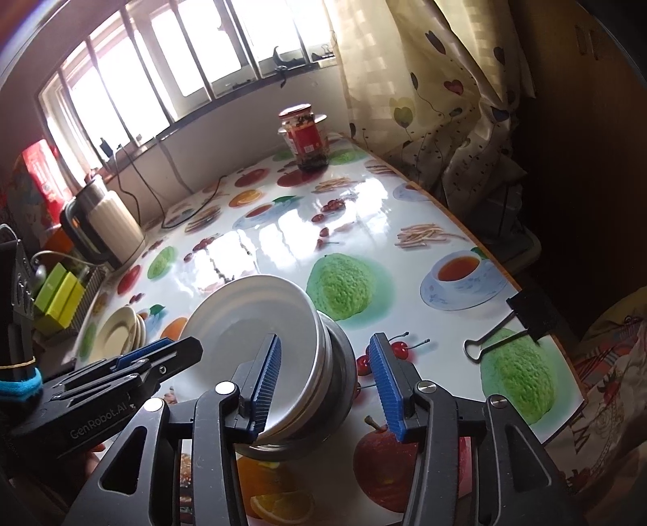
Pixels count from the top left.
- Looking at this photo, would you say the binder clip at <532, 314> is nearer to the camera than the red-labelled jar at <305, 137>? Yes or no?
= yes
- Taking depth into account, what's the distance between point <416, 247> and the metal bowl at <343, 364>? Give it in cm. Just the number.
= 16.5
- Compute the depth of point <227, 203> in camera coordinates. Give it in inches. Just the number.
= 19.6
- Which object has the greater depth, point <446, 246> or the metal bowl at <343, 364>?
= point <446, 246>
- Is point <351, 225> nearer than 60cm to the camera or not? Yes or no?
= yes
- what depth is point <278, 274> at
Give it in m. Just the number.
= 0.301
